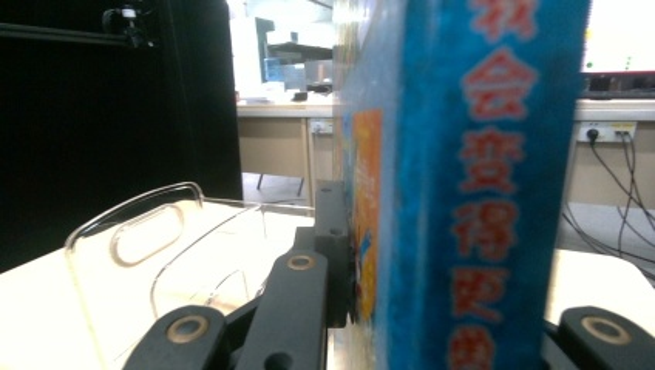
Distance between pixel (85, 188) and the rack seen at (155, 238) please
(Unit: mm) Tell me briefly.
=> The rack seen at (155, 238) lies at a distance from pixel (85, 188) of about 1214 millimeters.
Guess how far the rack seen at (155, 238) is from the lens. (Unit: mm) Tell me briefly.
=> From the lens, the rack seen at (155, 238) is about 306 millimeters away.
Is it pixel (36, 346) or pixel (85, 188) that's closer to the camera? Tell me briefly.
=> Out of pixel (36, 346) and pixel (85, 188), closest to the camera is pixel (36, 346).
Does pixel (595, 193) fall at a range of less than 900 millimeters from the camera?
=> no
What is the distance between the camera and pixel (70, 281), in mm? Tell me briefly.
=> Pixel (70, 281) has a depth from the camera of 444 millimeters.
I'd like the distance from the camera to pixel (626, 40). (Unit: mm) Tell me briefly.
=> The range from the camera to pixel (626, 40) is 1438 millimeters.
At what distance from the camera does pixel (292, 292) appear, in mm? Tell me briefly.
=> In this image, the depth of pixel (292, 292) is roughly 70 millimeters.
